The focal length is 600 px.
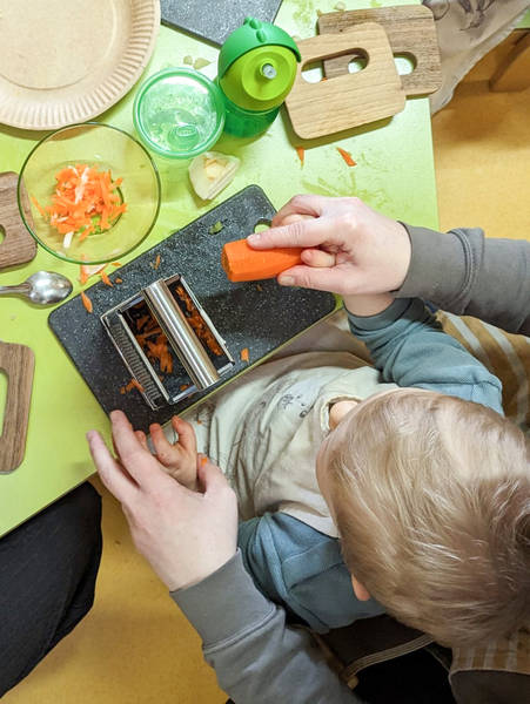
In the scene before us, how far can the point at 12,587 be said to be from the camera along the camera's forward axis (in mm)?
842

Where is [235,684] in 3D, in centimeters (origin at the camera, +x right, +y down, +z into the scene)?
(-3, 37, 67)

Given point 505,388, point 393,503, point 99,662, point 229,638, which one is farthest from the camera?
point 99,662

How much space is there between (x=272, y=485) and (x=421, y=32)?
627 mm

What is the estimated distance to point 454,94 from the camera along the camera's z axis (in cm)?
145

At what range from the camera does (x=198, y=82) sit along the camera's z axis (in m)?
0.74

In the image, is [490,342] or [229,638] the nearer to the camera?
[229,638]

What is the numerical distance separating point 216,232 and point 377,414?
329 millimetres

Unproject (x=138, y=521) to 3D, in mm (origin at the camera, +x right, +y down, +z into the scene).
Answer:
(-146, 195, 690)

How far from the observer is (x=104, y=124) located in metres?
0.73

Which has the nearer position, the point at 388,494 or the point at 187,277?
the point at 388,494

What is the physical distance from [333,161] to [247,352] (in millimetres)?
272

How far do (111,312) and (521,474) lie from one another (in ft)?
1.59

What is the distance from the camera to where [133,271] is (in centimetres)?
76

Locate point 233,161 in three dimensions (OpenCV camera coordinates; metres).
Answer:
(-0.04, -0.24, 0.76)

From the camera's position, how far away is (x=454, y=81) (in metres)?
1.18

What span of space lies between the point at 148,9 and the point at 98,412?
50 centimetres

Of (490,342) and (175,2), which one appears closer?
(175,2)

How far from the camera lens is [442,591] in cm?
53

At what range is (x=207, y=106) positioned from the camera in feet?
2.44

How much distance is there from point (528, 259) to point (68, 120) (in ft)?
1.94

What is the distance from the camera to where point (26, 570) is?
0.85m

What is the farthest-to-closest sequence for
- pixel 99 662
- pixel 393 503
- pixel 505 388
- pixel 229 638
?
pixel 99 662 > pixel 505 388 > pixel 229 638 > pixel 393 503
